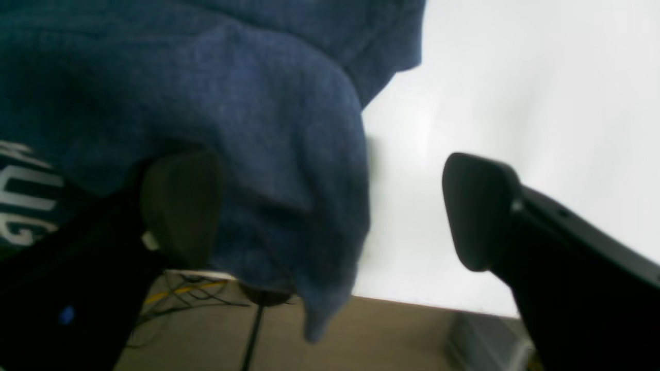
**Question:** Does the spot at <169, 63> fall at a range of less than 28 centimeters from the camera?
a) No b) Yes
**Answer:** b

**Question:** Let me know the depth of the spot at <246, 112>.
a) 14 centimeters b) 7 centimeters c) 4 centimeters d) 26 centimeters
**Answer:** a

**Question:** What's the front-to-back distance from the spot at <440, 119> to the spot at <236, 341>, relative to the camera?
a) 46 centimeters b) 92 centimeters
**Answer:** b

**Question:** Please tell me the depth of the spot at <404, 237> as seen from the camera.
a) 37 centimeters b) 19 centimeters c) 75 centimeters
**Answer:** b

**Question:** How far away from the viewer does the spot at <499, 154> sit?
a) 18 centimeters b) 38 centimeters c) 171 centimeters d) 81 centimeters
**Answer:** a

